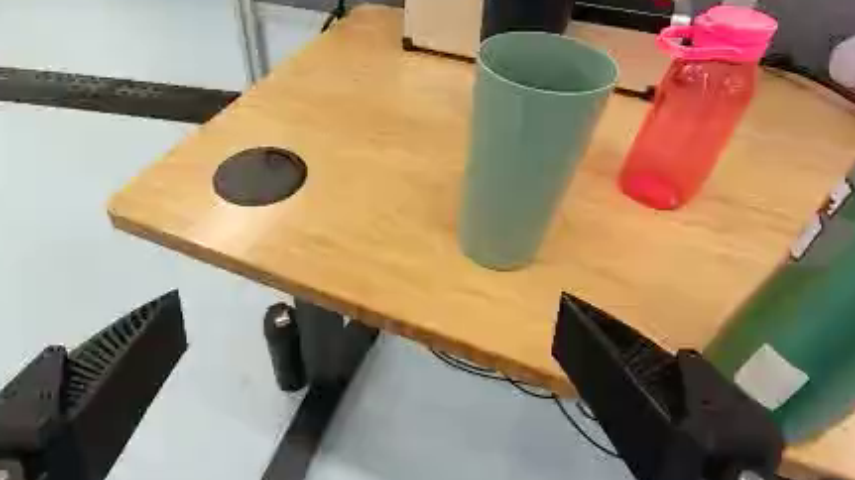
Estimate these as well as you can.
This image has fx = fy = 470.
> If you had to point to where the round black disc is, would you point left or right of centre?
left
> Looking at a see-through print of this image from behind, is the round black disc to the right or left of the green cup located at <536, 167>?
right
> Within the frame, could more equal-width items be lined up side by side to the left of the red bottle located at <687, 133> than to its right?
yes
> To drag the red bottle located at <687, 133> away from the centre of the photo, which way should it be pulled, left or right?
right
